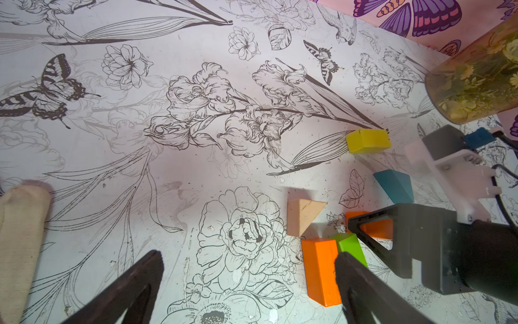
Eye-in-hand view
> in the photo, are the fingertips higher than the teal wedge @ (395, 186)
No.
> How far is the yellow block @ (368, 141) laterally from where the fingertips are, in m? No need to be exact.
0.18 metres to the right.
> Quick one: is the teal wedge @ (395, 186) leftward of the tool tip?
No.
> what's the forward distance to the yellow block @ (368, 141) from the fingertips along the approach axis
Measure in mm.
203 millimetres.
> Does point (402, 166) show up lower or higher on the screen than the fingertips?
Higher.
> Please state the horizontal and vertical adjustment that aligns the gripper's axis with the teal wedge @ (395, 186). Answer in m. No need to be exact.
0.23 metres to the right, then 0.08 metres down.
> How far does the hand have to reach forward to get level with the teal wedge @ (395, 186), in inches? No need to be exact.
7 inches.
